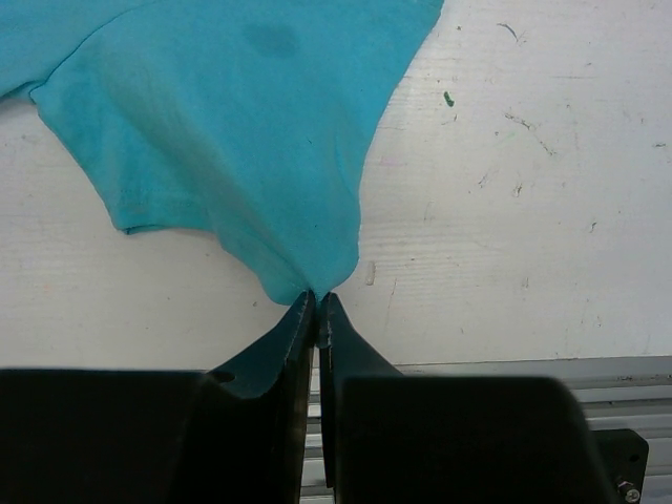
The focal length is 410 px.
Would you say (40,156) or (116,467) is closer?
(116,467)

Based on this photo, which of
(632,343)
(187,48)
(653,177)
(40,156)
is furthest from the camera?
(632,343)

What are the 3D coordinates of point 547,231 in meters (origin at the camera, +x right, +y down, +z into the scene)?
(0.122, -0.015, 0.236)

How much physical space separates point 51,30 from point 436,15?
0.598 feet

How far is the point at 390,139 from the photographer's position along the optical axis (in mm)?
219

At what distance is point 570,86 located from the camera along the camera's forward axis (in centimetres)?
21.8

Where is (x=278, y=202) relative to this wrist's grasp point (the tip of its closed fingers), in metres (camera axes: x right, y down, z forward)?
(-0.021, -0.043, 0.047)

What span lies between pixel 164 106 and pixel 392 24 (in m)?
0.12

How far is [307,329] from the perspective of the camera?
4.28 inches

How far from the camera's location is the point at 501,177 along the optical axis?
0.23 metres

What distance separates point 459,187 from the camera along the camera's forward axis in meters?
0.23

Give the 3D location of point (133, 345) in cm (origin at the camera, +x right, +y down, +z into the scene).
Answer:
(-11.8, 5.1, 23.8)

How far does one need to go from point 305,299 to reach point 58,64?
0.17 meters

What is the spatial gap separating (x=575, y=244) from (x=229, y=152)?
0.657ft

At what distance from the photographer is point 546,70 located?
0.707 ft

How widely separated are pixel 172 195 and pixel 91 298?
8.1 centimetres

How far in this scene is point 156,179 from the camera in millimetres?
204

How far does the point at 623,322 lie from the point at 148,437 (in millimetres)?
295

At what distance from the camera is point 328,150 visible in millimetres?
202

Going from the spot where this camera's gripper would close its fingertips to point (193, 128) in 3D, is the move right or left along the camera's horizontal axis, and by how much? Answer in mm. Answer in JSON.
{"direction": "left", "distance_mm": 59}

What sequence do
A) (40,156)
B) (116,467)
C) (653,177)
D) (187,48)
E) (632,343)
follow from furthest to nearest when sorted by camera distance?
(632,343), (653,177), (40,156), (187,48), (116,467)

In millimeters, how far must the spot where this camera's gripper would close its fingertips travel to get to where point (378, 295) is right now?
96

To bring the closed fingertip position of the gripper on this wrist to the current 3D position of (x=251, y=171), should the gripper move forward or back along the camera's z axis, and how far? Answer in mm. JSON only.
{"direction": "forward", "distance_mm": 42}

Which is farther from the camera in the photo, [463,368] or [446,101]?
[463,368]

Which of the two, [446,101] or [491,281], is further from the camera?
[491,281]

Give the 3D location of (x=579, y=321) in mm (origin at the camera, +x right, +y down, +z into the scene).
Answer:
(149, 39, 251)

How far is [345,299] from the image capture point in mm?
239
